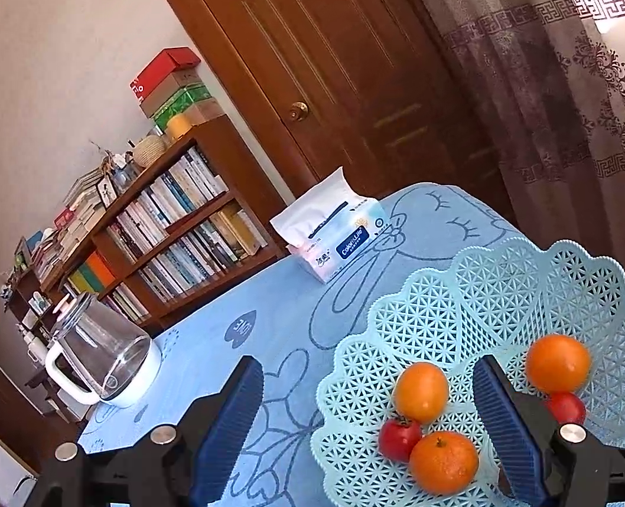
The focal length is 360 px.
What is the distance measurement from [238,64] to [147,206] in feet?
2.253

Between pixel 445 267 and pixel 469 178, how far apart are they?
105.0 centimetres

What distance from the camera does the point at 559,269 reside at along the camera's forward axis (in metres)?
0.206

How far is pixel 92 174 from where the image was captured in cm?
141.9

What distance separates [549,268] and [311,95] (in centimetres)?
120.6

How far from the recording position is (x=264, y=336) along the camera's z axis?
17.82 inches

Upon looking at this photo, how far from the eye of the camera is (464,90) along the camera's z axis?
1104 millimetres

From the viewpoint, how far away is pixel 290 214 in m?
0.488

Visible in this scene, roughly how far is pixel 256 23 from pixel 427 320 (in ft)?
4.243

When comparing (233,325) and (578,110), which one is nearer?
(233,325)

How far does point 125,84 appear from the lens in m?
1.318

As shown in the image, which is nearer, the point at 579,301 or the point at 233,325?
the point at 579,301

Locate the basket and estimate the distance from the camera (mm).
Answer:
(517, 290), 237 mm

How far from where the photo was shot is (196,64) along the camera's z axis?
49.21 inches

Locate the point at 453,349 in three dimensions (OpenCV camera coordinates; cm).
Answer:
(10.7, 7.4, 25.8)

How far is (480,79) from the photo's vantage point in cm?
78.6

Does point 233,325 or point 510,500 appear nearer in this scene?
point 510,500

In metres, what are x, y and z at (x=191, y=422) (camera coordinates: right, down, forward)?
(-0.033, 0.043, 0.083)
